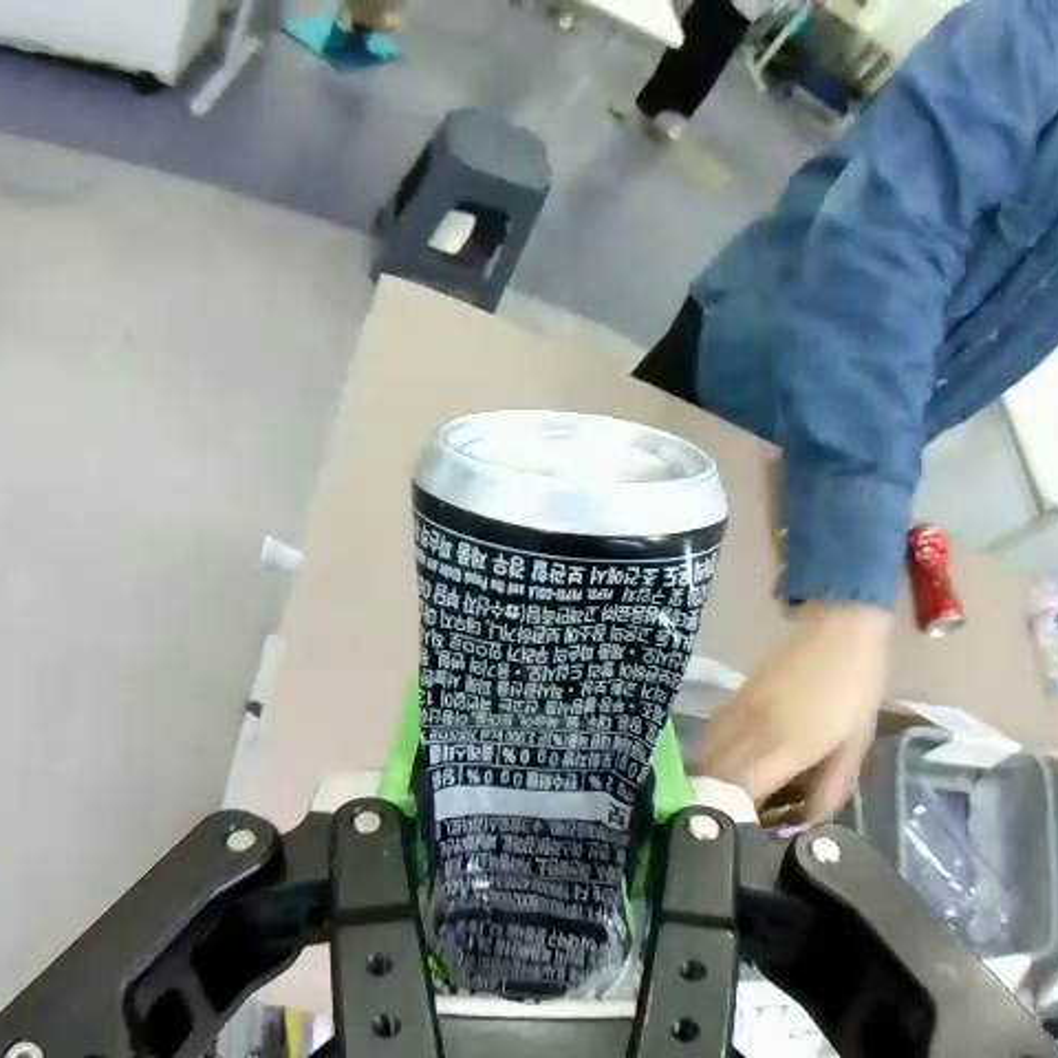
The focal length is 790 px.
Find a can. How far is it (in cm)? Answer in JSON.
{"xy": [567, 530], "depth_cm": 9.3}
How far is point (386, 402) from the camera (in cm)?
67.4
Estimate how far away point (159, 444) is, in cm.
147.2
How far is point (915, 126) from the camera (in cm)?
45.5
